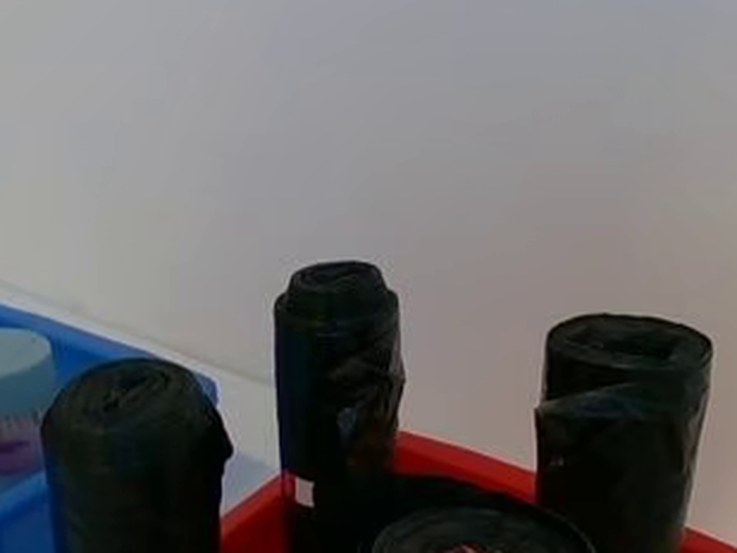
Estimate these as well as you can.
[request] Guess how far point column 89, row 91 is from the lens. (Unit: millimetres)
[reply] About 581 mm.
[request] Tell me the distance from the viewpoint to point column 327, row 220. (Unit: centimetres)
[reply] About 50.5 cm.
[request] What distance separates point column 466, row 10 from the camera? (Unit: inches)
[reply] About 16.7 in.
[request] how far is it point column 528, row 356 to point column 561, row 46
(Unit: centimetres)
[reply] About 14.6 cm.
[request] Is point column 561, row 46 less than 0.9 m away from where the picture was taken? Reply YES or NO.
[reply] YES.
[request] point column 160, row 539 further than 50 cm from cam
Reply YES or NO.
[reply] NO.
